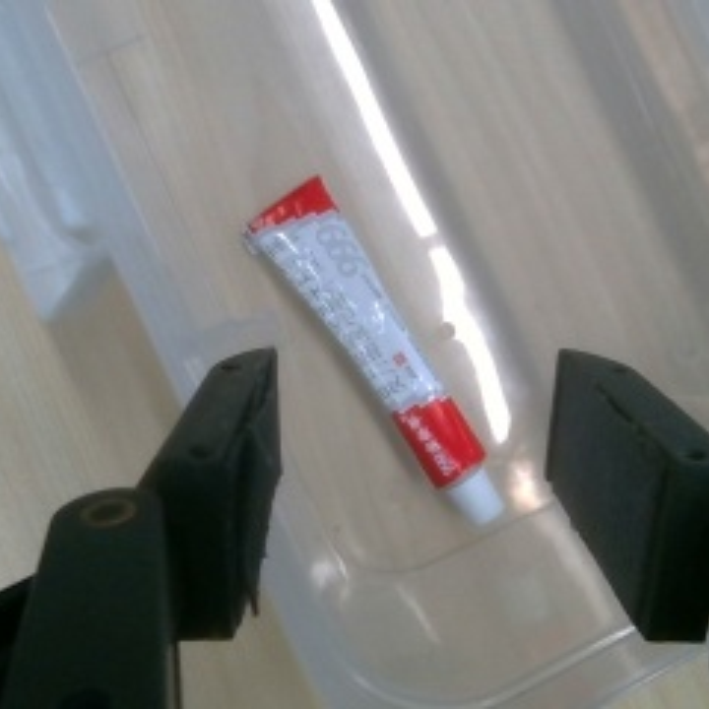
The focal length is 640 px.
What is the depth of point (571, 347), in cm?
23.7
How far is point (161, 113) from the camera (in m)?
0.227
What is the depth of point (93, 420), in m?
0.223
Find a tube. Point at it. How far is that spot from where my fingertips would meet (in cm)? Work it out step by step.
Where the fingertips would meet: pixel (406, 403), depth ≈ 11.2 cm
Tube: pixel (299, 231), depth ≈ 21.6 cm
Forward = object depth − fingertip depth = 21.6 − 11.2 = 10.4 cm
Right of the fingertips ≈ -2.7 cm
Down from the fingertips ≈ -5.0 cm
Distance = √(forward² + right² + down²) = √(10.4² + (-2.7)² + (-5.0)²) = 11.9 cm
